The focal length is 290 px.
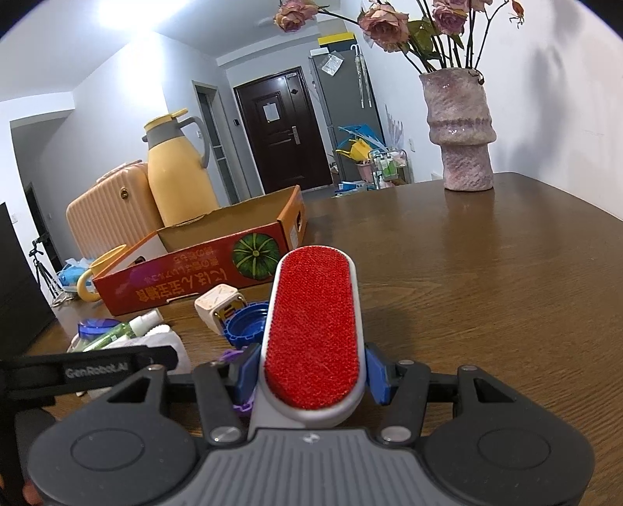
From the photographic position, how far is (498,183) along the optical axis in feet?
1.627

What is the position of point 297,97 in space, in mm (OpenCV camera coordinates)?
(-237, -2916, 3951)

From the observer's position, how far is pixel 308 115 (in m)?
4.072

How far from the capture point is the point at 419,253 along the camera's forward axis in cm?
31.7

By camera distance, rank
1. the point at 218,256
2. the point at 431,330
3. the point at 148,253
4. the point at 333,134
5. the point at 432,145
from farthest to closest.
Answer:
the point at 333,134, the point at 432,145, the point at 148,253, the point at 218,256, the point at 431,330

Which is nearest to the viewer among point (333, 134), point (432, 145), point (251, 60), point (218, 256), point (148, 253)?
point (218, 256)

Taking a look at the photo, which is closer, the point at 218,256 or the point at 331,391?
the point at 331,391

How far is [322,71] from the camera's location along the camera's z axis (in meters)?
2.395

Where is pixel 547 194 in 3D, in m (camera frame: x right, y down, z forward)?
(0.433, -0.160, 0.385)

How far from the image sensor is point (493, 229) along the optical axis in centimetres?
32.0

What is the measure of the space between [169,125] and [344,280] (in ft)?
1.921

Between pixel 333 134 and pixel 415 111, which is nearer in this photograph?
pixel 415 111

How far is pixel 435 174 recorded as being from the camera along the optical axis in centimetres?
131.6

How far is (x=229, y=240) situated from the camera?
318 millimetres

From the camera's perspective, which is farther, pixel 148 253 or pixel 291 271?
pixel 148 253

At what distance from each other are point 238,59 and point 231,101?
2.509 ft

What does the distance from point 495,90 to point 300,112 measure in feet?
13.879

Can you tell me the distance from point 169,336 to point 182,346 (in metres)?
0.014

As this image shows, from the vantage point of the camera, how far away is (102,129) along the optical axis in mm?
2296

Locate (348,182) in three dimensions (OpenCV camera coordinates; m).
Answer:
(0.377, -1.028, 2.900)

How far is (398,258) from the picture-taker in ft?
1.044

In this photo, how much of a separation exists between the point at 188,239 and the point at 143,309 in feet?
0.727

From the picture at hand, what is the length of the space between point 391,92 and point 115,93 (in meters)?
2.834
